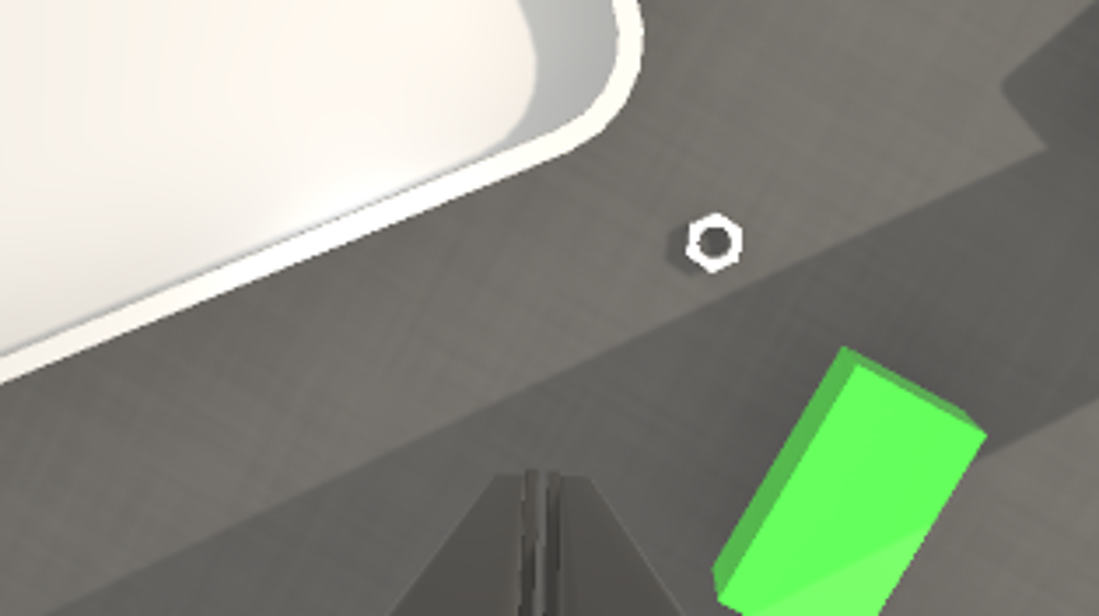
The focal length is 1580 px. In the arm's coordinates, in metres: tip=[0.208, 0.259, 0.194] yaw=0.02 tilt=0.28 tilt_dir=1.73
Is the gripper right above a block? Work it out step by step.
Block: pixel (845, 505)
Where the gripper would land: (591, 229)
Gap right in the picture ≈ 0.065 m
Gap up in the picture ≈ -0.063 m
Picture right, in the arm's axes = (cos(yaw), sin(yaw)) = (cos(0.02), sin(0.02)) = (1.000, 0.020)
Picture up, in the arm's axes = (-sin(yaw), cos(yaw)) = (-0.020, 1.000)
Move = gap right × picture right + gap up × picture up = 0.065 × (1.000, 0.020) + (-0.063) × (-0.020, 1.000) = (0.066, -0.062) m
Goal = tip + move = (0.208, 0.259) + (0.066, -0.062) = (0.274, 0.197) m
Length of the move = √(0.066² + (-0.062)²) = 0.091 m
Lined up (within 0.02 m)? 0.091 ≥ 0.02, so no
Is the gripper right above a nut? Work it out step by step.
Nut: pixel (715, 260)
Where the gripper would land: (591, 229)
Gap right in the picture ≈ 0.032 m
Gap up in the picture ≈ -0.007 m
Picture right, in the arm's axes = (cos(yaw), sin(yaw)) = (cos(0.02), sin(0.02)) = (1.000, 0.020)
Picture up, in the arm's axes = (-sin(yaw), cos(yaw)) = (-0.020, 1.000)
Move = gap right × picture right + gap up × picture up = 0.032 × (1.000, 0.020) + (-0.007) × (-0.020, 1.000) = (0.032, -0.006) m
Goal = tip + move = (0.208, 0.259) + (0.032, -0.006) = (0.240, 0.253) m
Length of the move = √(0.032² + (-0.006)²) = 0.033 m
Lined up (within 0.02 m)? 0.033 ≥ 0.02, so no
